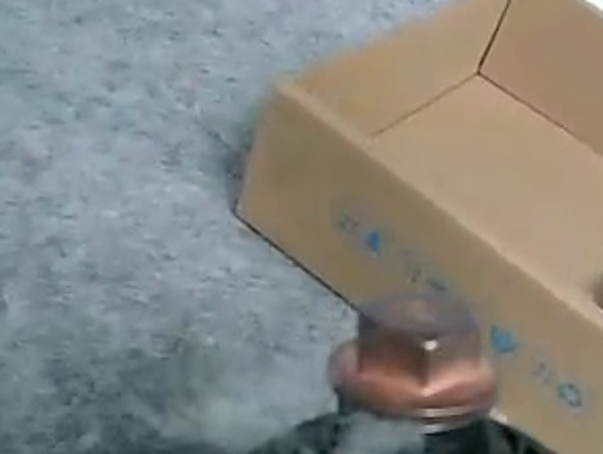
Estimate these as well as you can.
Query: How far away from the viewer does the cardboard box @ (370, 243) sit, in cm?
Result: Its depth is about 25.3 cm.
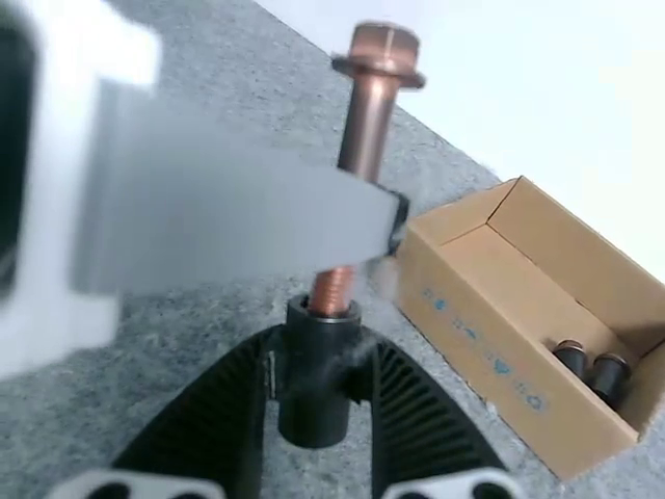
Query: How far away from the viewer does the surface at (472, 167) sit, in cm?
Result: Its depth is about 46.0 cm.
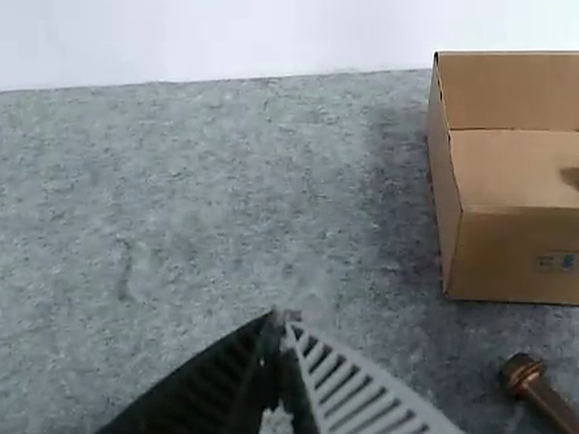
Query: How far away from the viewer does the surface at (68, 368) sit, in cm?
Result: Its depth is about 25.2 cm.
